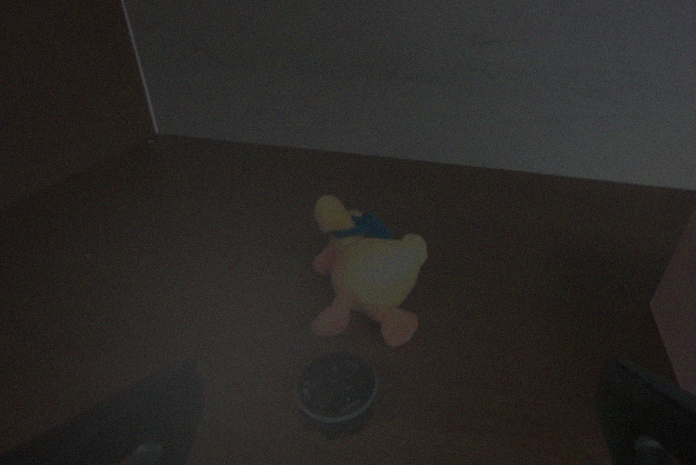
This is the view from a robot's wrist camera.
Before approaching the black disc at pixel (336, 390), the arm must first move 4 cm left and 13 cm down.
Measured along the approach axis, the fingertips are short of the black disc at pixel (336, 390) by 12 cm.
